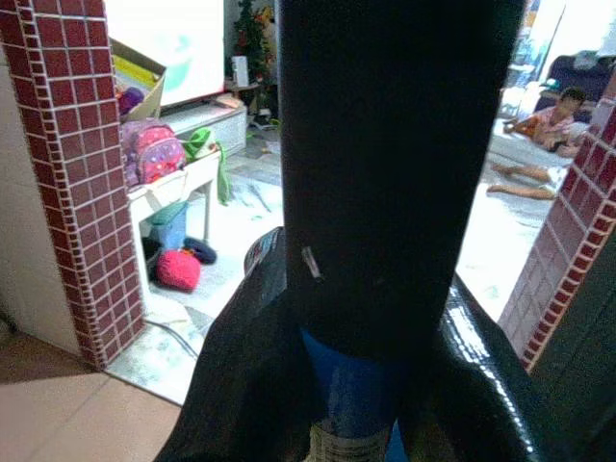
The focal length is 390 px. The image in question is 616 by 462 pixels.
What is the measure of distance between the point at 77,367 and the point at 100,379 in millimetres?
80

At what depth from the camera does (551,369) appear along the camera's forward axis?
0.58m

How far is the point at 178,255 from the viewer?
1.34 metres

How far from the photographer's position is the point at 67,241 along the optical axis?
0.83 m

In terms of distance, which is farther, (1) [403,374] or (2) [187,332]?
(2) [187,332]

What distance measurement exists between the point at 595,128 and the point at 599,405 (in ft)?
1.32

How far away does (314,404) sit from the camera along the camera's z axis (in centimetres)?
6.5

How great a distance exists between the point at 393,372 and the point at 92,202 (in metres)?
0.93

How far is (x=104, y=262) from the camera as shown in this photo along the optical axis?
92.5 centimetres

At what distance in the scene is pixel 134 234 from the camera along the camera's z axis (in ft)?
3.38

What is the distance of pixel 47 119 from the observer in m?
0.71

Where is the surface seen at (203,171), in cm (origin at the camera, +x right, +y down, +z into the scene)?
(-35.1, -17.8, 130.2)

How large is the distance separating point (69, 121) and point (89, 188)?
0.15 m

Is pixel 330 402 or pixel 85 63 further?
pixel 85 63

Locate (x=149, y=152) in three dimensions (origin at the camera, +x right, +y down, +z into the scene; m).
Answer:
(-0.438, -0.200, 1.072)

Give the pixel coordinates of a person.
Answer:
(553, 124)

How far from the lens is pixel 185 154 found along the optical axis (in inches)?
49.67
